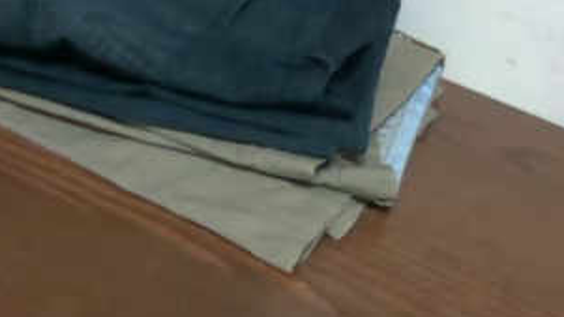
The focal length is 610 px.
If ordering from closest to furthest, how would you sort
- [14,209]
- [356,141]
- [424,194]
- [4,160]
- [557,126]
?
[14,209]
[4,160]
[356,141]
[424,194]
[557,126]

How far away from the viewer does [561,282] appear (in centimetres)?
38.1

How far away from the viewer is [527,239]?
16.20 inches

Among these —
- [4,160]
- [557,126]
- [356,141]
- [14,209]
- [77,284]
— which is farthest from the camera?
[557,126]

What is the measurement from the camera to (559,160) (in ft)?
1.689

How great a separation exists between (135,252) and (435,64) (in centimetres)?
28.1

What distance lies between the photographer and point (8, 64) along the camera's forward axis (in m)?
0.400

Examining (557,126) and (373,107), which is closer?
(373,107)

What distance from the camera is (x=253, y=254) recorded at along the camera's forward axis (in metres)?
0.345

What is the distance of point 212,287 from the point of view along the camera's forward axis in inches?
12.75

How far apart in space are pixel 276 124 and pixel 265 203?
0.179 ft

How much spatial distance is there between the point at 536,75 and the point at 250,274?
0.373 m

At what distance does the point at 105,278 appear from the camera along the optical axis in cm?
31.7

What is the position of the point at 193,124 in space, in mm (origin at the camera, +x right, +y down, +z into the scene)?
(-51, -21, 391)

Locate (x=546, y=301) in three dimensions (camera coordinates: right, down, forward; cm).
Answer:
(16.7, 9.1, 36.3)

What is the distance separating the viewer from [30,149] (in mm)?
381

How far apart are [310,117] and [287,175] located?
0.158 ft

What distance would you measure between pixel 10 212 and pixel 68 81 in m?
0.095

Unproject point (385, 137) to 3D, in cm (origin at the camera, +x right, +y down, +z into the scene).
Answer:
(7.5, -1.5, 43.3)

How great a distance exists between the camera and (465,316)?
34.0cm

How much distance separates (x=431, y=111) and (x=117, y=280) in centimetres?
30.5

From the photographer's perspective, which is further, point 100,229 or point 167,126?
point 167,126

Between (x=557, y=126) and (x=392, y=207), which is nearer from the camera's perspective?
(x=392, y=207)
